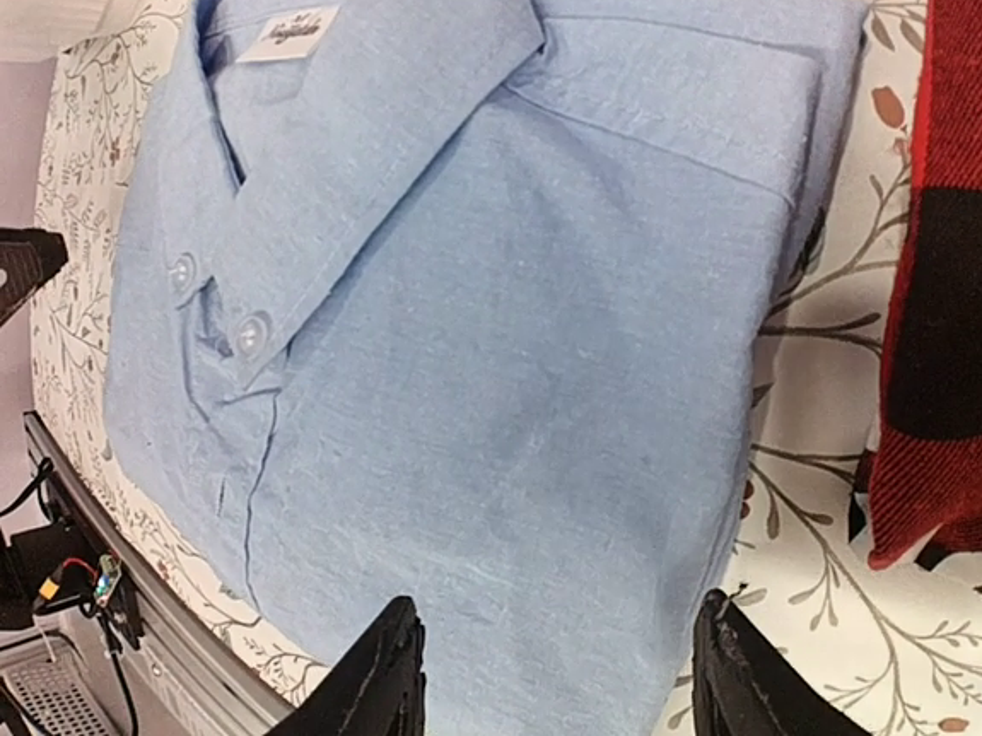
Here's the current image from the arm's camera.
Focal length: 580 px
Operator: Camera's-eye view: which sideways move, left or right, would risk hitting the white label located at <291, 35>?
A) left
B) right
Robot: A
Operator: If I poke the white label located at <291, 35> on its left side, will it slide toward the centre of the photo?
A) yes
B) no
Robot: A
